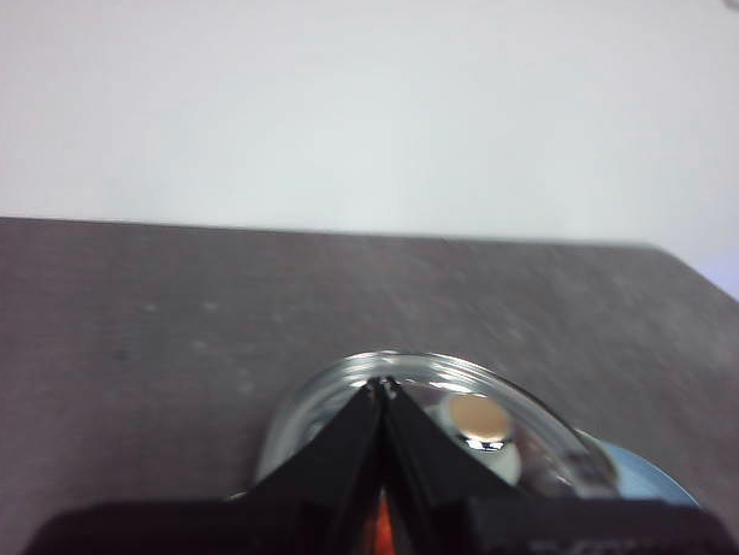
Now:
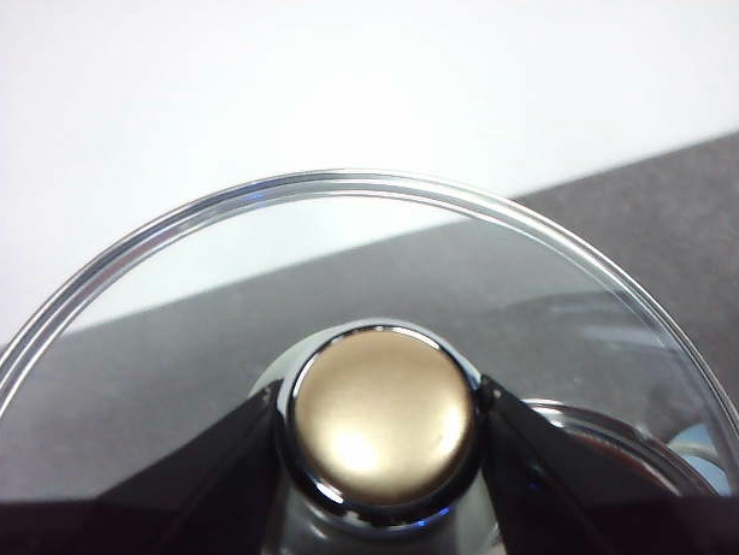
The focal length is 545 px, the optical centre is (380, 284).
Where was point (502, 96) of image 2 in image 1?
[452, 131]
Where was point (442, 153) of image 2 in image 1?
[386, 163]
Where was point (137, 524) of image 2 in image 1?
on the gripper
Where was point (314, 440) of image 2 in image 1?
moved
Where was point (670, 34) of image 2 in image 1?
[595, 132]
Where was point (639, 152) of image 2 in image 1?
[544, 227]
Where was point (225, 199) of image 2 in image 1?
moved
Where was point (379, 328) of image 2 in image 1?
moved
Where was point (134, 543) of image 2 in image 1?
on the gripper
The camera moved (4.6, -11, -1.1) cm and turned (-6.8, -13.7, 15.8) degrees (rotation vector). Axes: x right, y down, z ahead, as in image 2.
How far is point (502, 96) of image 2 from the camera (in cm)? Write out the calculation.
In image 1: (452, 131)
Lens distortion: small
Corrected for the turn = (452, 131) rotated by (6.8, 13.7, -15.8) degrees = (537, 14)
Disparity in y = 14 − 96 = -82 px
Pixels from centre = 14 − 284 = -270 px
Depth = (focal length × move down − pixels from centre × move ahead) / disparity = (545 × (-11) − (-270) × (-1.1)) / (-82) = (-5995 − 297) / (-82) = -6292 / (-82) = 76.7 cm
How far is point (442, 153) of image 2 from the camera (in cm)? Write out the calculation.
In image 1: (386, 163)
Lens distortion: small
Corrected for the turn = (386, 163) rotated by (6.8, 13.7, -15.8) degrees = (475, 74)
Disparity in y = 74 − 153 = -79 px
Pixels from centre = 74 − 284 = -210 px
Depth = (focal length × move down − pixels from centre × move ahead) / disparity = (545 × (-11) − (-210) × (-1.1)) / (-79) = (-5995 − 231) / (-79) = -6226 / (-79) = 78.8 cm
